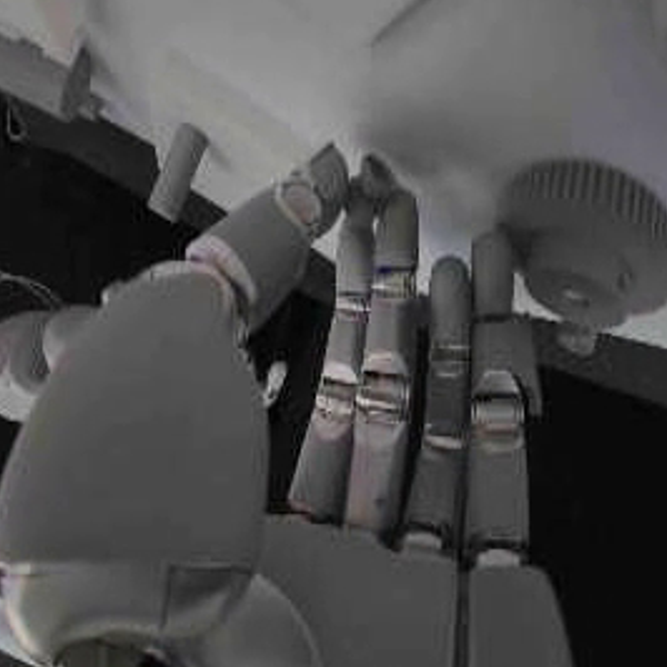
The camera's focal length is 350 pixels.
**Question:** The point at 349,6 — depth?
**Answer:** 6.3 centimeters

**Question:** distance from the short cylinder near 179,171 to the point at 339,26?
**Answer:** 10.3 centimeters

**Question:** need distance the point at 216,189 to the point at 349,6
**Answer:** 18.8 centimeters

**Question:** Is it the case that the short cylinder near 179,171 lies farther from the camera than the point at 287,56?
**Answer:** yes

